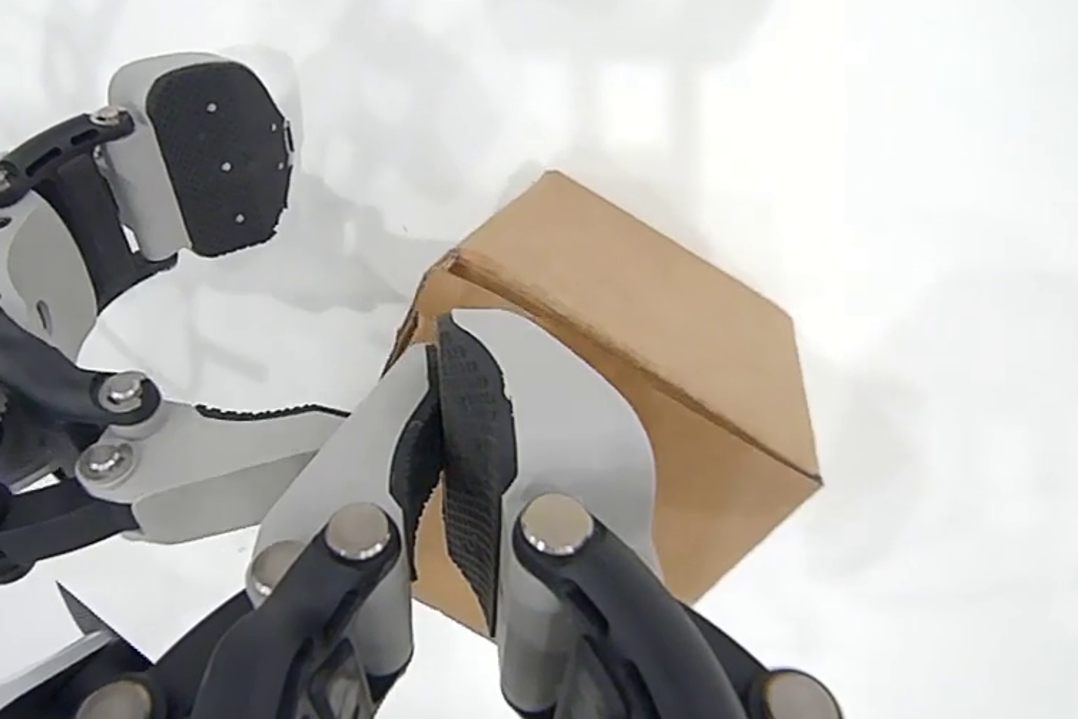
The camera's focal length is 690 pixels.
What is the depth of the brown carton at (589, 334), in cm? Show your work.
True size ~ 8.0 cm
Opposite edges: (470, 235), (796, 508)
Size in the image = sqrt((796 - 470)**2 + (508 - 235)**2) = 425 px
Depth = focal length * true size / size in the image = 690 * 8.0 / 425 = 13.0 cm
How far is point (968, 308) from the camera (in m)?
0.174
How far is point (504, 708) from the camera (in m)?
0.306
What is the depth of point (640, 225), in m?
0.188
